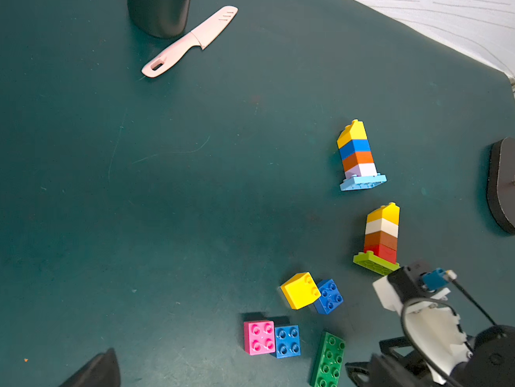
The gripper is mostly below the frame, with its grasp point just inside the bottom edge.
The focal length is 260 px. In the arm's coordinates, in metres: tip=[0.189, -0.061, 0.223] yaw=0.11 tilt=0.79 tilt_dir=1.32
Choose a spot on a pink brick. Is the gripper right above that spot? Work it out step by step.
Pink brick: at (258, 338)
Spot straight below the gripper: (180, 322)
Offset right in the picture ~ 0.087 m
Offset up in the picture ~ -0.017 m
Picture right, in the arm's axes = (cos(yaw), sin(yaw)) = (cos(0.11), sin(0.11)) = (0.994, 0.110)
Picture up, in the arm's axes = (-sin(yaw), cos(yaw)) = (-0.110, 0.994)
Move = offset right * picture right + offset up * picture up = 0.087 * (0.994, 0.110) + (-0.017) * (-0.110, 0.994) = (0.088, -0.007) m
Goal = tip + move = (0.189, -0.061) + (0.088, -0.007) = (0.277, -0.068) m
Distance to move = sqrt(0.088**2 + (-0.007)**2) = 0.088 m
Lined up (within 0.02 m)? 0.088 >= 0.02, so no
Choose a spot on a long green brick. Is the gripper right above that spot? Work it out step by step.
Long green brick: at (328, 363)
Spot straight below the gripper: (180, 322)
Offset right in the picture ~ 0.184 m
Offset up in the picture ~ -0.050 m
Picture right, in the arm's axes = (cos(yaw), sin(yaw)) = (cos(0.11), sin(0.11)) = (0.994, 0.110)
Picture up, in the arm's axes = (-sin(yaw), cos(yaw)) = (-0.110, 0.994)
Move = offset right * picture right + offset up * picture up = 0.184 * (0.994, 0.110) + (-0.050) * (-0.110, 0.994) = (0.188, -0.029) m
Goal = tip + move = (0.189, -0.061) + (0.188, -0.029) = (0.377, -0.090) m
Distance to move = sqrt(0.188**2 + (-0.029)**2) = 0.190 m
Lined up (within 0.02 m)? 0.190 >= 0.02, so no
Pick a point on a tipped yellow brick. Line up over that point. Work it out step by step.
Tipped yellow brick: at (298, 290)
Spot straight below the gripper: (180, 322)
Offset right in the picture ~ 0.136 m
Offset up in the picture ~ 0.032 m
Picture right, in the arm's axes = (cos(yaw), sin(yaw)) = (cos(0.11), sin(0.11)) = (0.994, 0.110)
Picture up, in the arm's axes = (-sin(yaw), cos(yaw)) = (-0.110, 0.994)
Move = offset right * picture right + offset up * picture up = 0.136 * (0.994, 0.110) + 0.032 * (-0.110, 0.994) = (0.132, 0.047) m
Goal = tip + move = (0.189, -0.061) + (0.132, 0.047) = (0.321, -0.014) m
Distance to move = sqrt(0.132**2 + 0.047**2) = 0.140 m
Lined up to begin with (within 0.02 m)? 0.140 >= 0.02, so no
